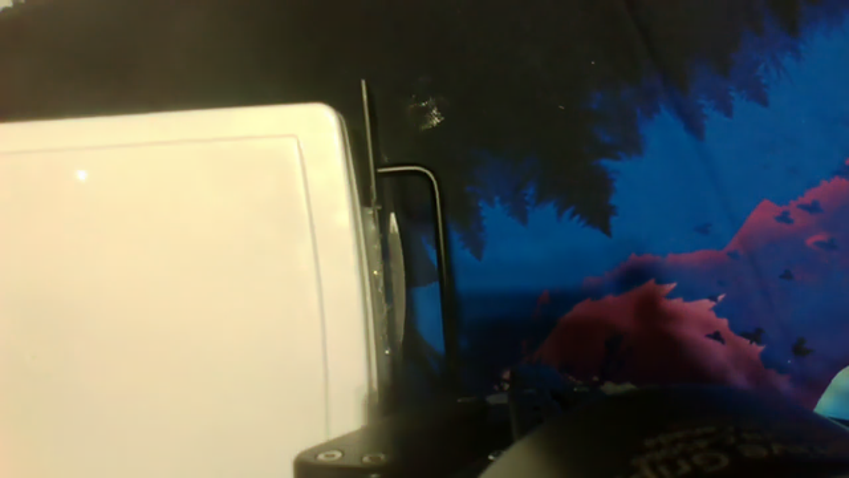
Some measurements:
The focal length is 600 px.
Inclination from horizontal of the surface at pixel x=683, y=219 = 0°
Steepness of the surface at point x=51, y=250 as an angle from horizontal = 1°
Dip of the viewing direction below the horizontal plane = 86°
